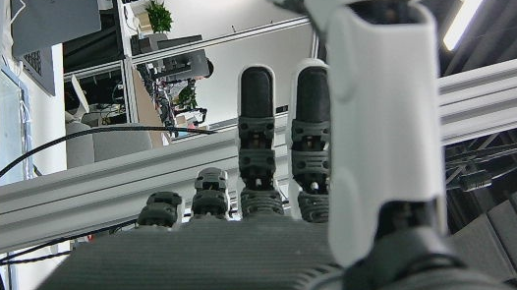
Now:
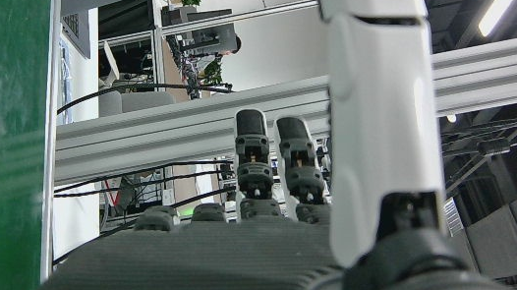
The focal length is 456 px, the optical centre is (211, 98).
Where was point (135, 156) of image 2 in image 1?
[93, 216]
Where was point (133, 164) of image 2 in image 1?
[91, 225]
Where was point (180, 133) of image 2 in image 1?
[142, 186]
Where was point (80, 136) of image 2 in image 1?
[31, 195]
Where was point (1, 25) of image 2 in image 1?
out of view
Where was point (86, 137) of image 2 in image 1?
[39, 196]
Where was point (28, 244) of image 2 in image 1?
out of view
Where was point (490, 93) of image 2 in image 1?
[468, 125]
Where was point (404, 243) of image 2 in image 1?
on the gripper
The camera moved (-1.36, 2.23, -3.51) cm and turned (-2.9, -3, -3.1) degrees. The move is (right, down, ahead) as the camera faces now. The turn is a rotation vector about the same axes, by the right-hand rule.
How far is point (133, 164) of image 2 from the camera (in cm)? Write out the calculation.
In image 1: (91, 225)
Lens distortion: small
Without the rotation = (91, 225) rotated by (2.9, 3, 3.1) degrees = (112, 193)
Parallax in y = 193 - 164 = 29 px
Pixels from centre = 193 - 98 = 95 px
Depth = (focal length * move down - pixels from centre * move ahead) / parallax = (456 * 2.23 - 95 * (-3.51)) / 29 = (1016.88 - (-333.45)) / 29 = 1350.33 / 29 = 46.6 cm
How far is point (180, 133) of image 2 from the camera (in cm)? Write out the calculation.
In image 1: (142, 186)
Lens distortion: small
Without the rotation = (142, 186) rotated by (2.9, 3, 3.1) degrees = (163, 159)
Parallax in y = 159 - 133 = 26 px
Pixels from centre = 159 - 98 = 61 px
Depth = (focal length * move down - pixels from centre * move ahead) / parallax = (456 * 2.23 - 61 * (-3.51)) / 26 = (1016.88 - (-214.11)) / 26 = 1230.99 / 26 = 47.3 cm
